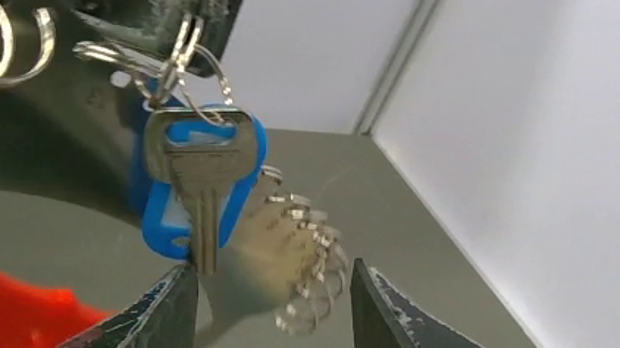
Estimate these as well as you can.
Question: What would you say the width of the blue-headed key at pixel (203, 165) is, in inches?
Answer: 1.0 inches.

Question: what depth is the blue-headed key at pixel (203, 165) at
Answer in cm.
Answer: 12.7 centimetres.

